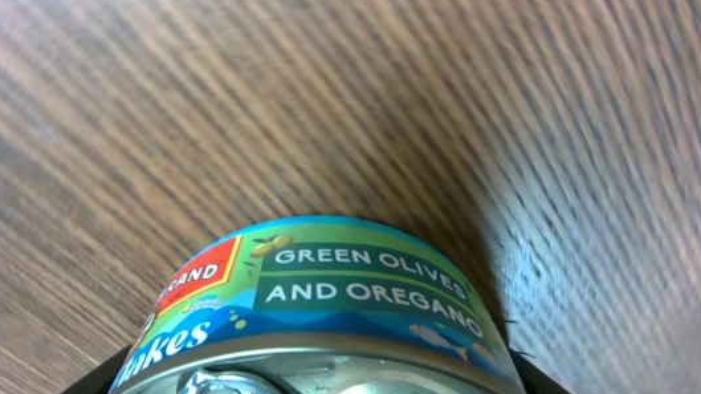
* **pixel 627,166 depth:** 8.0 cm
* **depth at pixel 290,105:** 7.2 cm
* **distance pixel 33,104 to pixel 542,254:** 9.8 cm
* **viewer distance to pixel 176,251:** 8.4 cm
